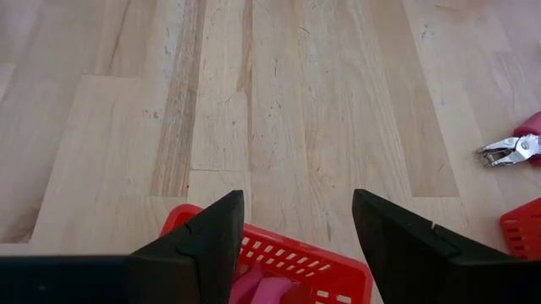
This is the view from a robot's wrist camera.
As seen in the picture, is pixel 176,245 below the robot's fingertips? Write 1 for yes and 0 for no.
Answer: 1
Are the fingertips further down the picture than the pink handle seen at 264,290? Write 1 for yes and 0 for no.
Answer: 0
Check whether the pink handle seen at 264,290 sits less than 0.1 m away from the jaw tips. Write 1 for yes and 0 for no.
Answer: 1
